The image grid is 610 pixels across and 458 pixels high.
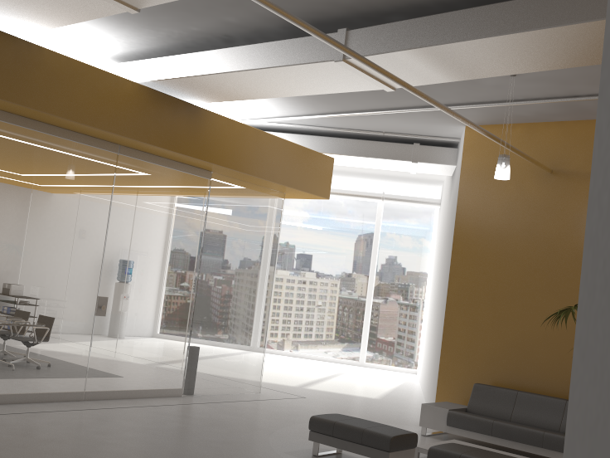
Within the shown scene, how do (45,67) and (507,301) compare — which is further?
(507,301)

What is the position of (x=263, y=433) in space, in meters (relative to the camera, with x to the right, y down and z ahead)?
(-0.49, 2.40, 8.56)

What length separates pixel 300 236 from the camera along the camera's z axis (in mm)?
19576

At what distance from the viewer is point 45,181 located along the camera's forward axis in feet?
28.2

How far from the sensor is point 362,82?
799cm

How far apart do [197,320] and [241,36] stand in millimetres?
4275

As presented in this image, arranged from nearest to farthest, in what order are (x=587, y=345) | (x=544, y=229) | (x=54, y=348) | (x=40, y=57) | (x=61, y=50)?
1. (x=587, y=345)
2. (x=40, y=57)
3. (x=54, y=348)
4. (x=61, y=50)
5. (x=544, y=229)

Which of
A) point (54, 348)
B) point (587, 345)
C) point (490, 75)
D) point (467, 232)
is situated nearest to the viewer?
point (587, 345)

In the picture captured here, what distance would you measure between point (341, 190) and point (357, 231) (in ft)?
9.05

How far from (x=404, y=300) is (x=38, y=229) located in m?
12.1

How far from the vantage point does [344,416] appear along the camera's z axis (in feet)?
26.0

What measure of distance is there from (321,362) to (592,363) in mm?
16421

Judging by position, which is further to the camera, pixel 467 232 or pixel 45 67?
pixel 467 232

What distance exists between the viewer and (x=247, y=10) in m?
7.61

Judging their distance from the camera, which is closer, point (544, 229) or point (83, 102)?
point (83, 102)

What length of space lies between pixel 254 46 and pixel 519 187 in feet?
15.2

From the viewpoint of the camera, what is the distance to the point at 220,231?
10959mm

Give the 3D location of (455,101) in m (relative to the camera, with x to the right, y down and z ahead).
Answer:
(2.03, -1.72, 10.05)

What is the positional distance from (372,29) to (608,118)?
177 inches

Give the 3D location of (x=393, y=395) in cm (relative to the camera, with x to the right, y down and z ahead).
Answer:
(166, 313, 1386)

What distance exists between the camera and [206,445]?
7.52 m

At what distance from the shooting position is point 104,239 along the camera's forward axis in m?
9.28

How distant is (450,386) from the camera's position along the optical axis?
10.8m
